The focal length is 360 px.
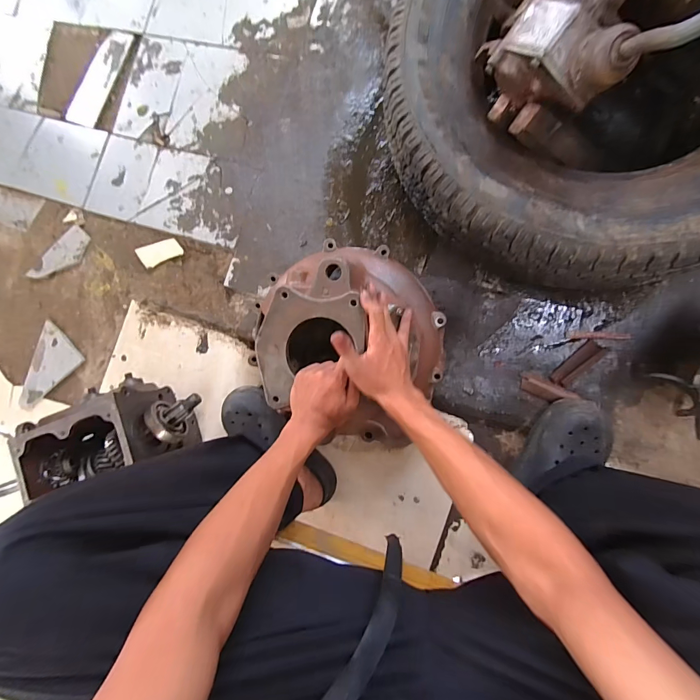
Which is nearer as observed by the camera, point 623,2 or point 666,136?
point 623,2

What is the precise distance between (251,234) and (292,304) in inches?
12.78

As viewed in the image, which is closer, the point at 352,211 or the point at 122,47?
the point at 352,211

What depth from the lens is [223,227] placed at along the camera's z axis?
770 millimetres

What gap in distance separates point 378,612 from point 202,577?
18.3 centimetres

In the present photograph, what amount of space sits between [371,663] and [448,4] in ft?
2.81

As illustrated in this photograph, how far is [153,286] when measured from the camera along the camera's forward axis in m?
0.80

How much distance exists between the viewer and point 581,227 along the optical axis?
0.49 metres

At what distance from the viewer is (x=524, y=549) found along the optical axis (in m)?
0.33

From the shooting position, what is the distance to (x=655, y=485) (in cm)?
44.3

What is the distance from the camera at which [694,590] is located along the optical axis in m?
0.29

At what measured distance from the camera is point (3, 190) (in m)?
0.89

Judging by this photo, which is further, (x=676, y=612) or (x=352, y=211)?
(x=352, y=211)

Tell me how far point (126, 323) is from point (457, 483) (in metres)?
0.78

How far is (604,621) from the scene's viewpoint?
0.26 m

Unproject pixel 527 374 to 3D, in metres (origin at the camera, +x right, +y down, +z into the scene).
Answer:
(0.321, 0.043, 0.642)

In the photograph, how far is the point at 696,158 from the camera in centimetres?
50.0

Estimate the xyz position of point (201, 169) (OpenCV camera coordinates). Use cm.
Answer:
(-32.9, -40.3, 79.2)

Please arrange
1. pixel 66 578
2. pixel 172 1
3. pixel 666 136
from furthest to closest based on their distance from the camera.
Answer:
1. pixel 172 1
2. pixel 666 136
3. pixel 66 578

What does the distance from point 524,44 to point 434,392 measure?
1.707 ft

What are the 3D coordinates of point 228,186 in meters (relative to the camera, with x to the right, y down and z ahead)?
(-0.266, -0.359, 0.778)

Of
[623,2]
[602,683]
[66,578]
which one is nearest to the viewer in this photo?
[602,683]

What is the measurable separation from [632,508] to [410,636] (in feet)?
0.94
